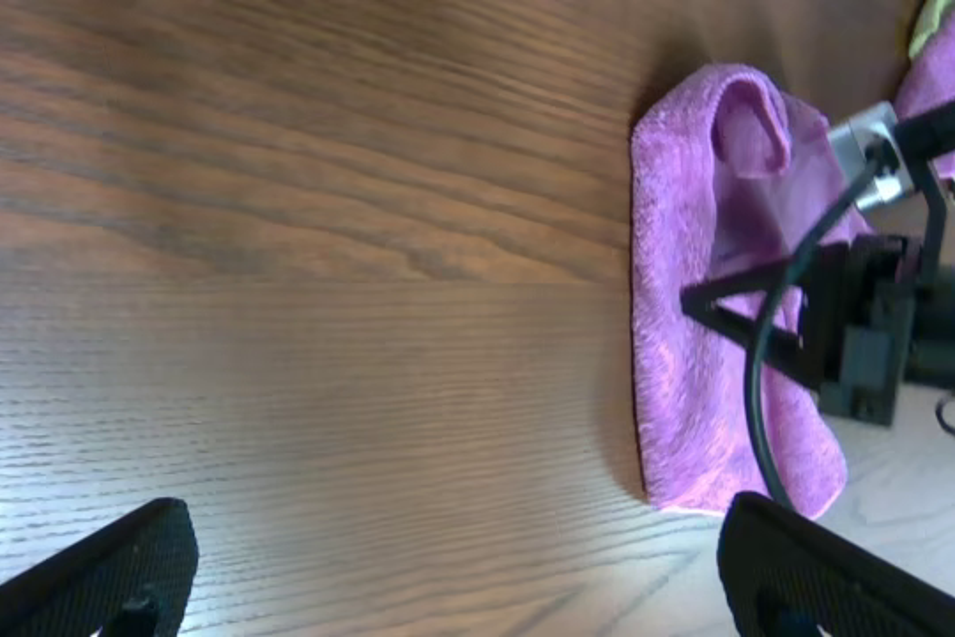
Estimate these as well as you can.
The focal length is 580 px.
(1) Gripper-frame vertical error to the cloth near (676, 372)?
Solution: down 0.101 meters
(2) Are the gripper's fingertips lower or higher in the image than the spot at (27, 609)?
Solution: higher
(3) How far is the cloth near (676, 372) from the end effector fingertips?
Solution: 0.270 meters
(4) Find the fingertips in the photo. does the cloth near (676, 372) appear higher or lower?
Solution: higher
